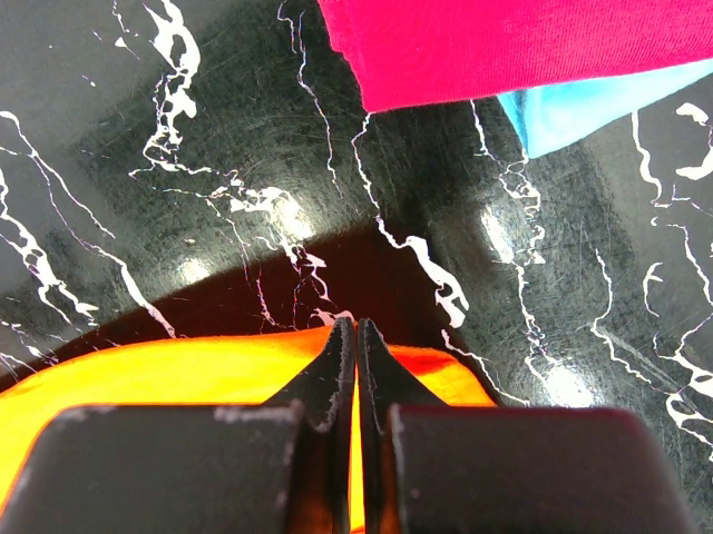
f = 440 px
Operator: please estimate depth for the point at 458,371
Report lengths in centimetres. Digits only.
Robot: 22.1
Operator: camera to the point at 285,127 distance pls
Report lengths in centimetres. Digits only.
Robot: 17.4
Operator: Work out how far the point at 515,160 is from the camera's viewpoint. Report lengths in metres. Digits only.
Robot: 0.169
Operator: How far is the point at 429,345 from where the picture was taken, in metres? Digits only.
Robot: 0.217
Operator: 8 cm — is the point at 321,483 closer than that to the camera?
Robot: Yep
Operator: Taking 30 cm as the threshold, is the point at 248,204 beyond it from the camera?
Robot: Nope
